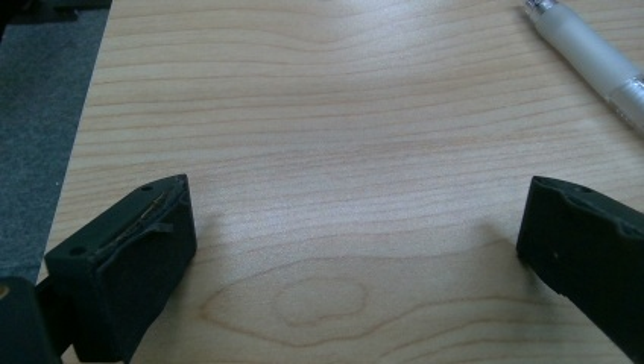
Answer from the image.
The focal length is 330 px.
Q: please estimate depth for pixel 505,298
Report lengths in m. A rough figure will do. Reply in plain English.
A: Looking through the camera, pixel 505,298 is about 0.09 m away.
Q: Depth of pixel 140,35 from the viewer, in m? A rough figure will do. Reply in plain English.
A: Pixel 140,35 is at a depth of 0.13 m.
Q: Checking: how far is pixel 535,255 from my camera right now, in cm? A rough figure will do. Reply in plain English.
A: Pixel 535,255 has a depth from the camera of 8 cm.
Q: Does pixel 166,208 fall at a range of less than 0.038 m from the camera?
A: no
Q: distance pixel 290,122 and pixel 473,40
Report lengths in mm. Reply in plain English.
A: As the crow flies, pixel 290,122 to pixel 473,40 is 80 mm.
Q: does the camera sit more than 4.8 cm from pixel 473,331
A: yes
